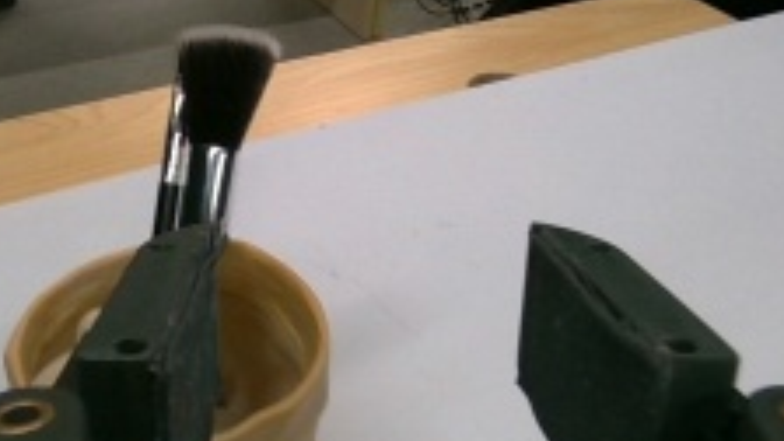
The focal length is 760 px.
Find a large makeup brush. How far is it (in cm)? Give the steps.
Pixel: (229, 57)
Edges: (168, 125), (244, 137)
Apparent size = sqrt((244 - 168)^2 + (137 - 125)^2) = 77 px
True size: about 2.1 cm
Depth = focal length * true size / apparent size = 760 * 2.1 / 77 = 20.7 cm
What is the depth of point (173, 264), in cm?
9.1
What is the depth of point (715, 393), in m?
0.07
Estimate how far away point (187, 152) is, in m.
0.20
